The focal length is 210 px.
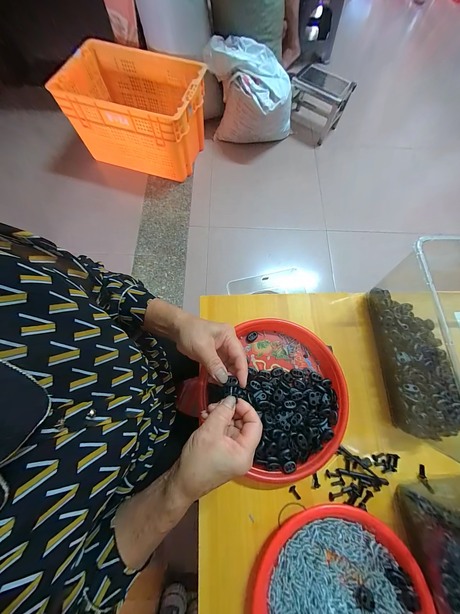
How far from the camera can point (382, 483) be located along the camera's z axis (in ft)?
1.048

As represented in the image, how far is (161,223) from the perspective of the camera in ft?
3.499

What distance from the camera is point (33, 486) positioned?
0.520 feet

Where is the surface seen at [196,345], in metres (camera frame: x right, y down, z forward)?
(-0.043, 0.049, 0.264)

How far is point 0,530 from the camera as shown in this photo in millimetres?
139

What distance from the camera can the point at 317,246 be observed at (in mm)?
1079

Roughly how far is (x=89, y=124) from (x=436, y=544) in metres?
1.612

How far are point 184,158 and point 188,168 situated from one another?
0.066 m

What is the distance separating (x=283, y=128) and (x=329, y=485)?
5.325ft

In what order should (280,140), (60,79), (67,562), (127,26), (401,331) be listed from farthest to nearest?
(280,140), (127,26), (60,79), (401,331), (67,562)

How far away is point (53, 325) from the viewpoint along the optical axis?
7.78 inches

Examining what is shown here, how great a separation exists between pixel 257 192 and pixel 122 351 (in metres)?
1.348

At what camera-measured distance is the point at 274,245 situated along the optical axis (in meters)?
1.128

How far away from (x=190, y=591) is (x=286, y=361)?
2.772 feet

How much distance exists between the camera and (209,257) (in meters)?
1.222

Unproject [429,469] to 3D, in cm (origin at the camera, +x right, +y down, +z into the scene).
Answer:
(31.5, 25.7, 32.5)

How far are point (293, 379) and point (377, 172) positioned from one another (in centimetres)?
182.8

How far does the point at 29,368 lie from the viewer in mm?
173

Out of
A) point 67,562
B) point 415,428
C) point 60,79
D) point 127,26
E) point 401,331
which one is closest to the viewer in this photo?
point 67,562

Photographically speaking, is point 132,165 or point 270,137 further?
point 270,137

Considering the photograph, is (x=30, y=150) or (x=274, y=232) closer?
(x=274, y=232)

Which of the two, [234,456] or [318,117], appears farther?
[318,117]

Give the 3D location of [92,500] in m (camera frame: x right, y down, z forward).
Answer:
(-0.128, 0.179, 0.192)
